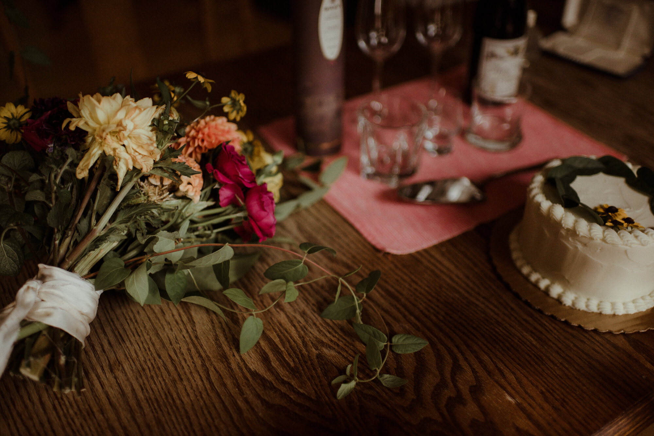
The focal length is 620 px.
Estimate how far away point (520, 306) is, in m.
0.58
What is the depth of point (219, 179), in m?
0.55
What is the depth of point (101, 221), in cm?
50.9
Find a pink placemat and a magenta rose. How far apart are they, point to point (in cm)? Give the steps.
Pink placemat: pixel (463, 162), depth ≈ 77.1 cm
Magenta rose: pixel (258, 214), depth ≈ 55.4 cm
Difference in the image plane ≈ 24.1 cm
Depth difference = 77.1 - 55.4 = 21.7 cm
Total distance = sqrt(difference in the image plane^2 + depth difference^2) = sqrt(24.1^2 + 21.7^2) = 32.4 cm
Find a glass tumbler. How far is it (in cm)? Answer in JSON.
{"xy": [390, 137], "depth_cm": 74.5}
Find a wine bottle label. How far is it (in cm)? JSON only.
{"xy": [501, 66], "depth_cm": 77.4}
